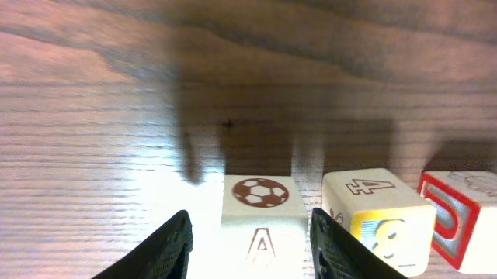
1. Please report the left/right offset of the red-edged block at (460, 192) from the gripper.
8.1 cm right
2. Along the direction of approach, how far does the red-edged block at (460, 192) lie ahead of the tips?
0.6 cm
